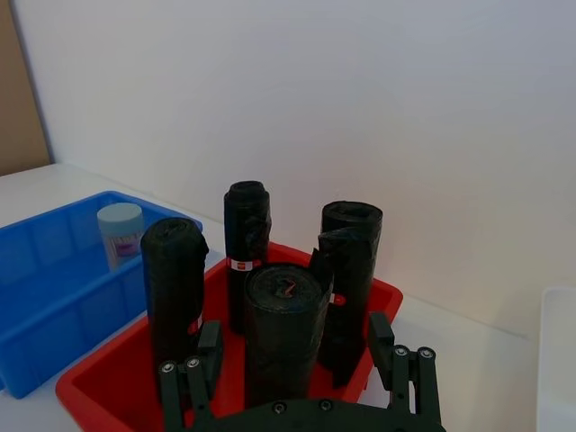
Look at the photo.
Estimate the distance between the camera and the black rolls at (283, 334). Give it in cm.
17.7

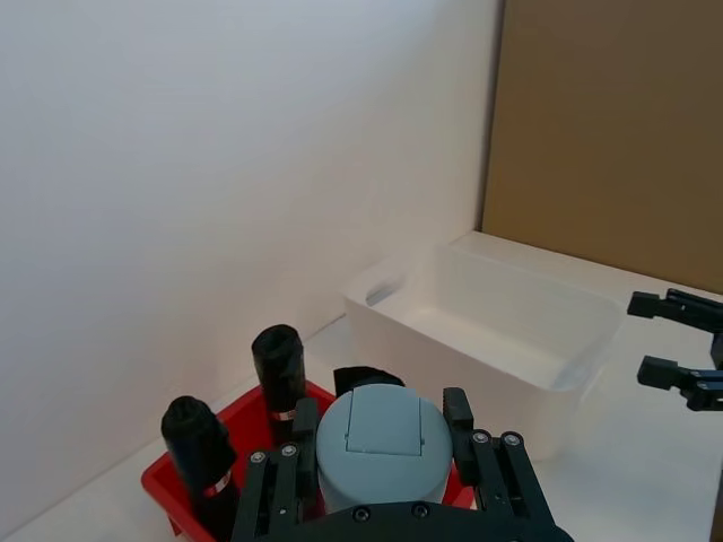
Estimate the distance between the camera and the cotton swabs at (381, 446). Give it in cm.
15.9

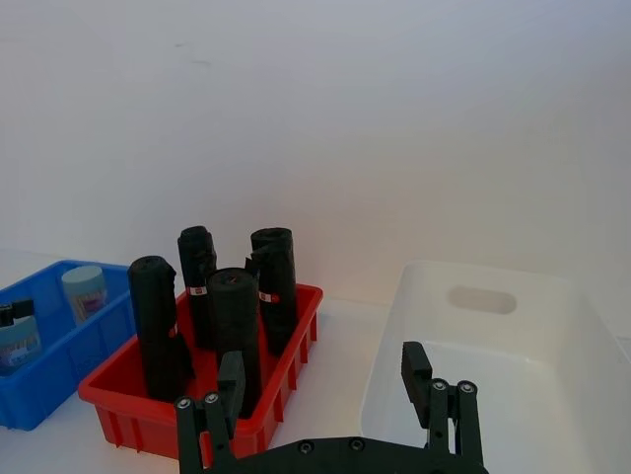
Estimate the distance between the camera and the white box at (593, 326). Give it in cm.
36.3

